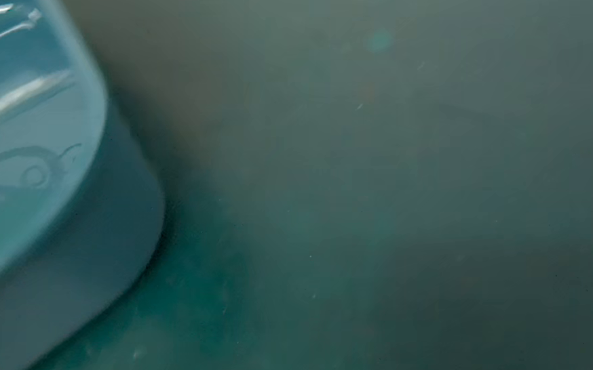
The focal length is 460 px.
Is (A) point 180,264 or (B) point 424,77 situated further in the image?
(B) point 424,77

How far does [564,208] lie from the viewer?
0.182 metres

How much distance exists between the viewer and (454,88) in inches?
8.98

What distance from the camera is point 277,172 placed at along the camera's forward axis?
0.746 feet

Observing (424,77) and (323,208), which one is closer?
(323,208)

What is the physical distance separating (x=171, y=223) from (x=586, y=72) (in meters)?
0.220

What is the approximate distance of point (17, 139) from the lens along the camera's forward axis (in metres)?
0.276

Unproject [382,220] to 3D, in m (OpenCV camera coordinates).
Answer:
(0.039, 0.015, 0.201)

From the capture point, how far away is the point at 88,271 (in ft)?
0.624

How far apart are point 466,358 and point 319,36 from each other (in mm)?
185

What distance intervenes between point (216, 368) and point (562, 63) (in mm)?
216

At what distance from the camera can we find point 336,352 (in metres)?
0.180

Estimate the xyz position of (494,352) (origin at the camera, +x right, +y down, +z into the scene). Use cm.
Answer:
(7.6, 6.0, 16.3)

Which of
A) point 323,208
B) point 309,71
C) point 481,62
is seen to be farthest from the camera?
point 309,71

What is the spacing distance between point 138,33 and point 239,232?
0.510 feet

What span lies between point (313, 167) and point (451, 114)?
7.4 centimetres

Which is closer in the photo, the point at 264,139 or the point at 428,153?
the point at 428,153

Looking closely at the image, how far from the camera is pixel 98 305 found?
20.4 cm

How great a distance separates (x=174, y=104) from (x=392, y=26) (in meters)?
0.128

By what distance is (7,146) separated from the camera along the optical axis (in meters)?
0.274

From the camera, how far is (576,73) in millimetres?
216

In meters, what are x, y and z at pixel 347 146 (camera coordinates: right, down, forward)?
(0.027, -0.018, 0.225)

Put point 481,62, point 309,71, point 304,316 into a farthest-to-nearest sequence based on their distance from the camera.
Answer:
point 309,71, point 481,62, point 304,316
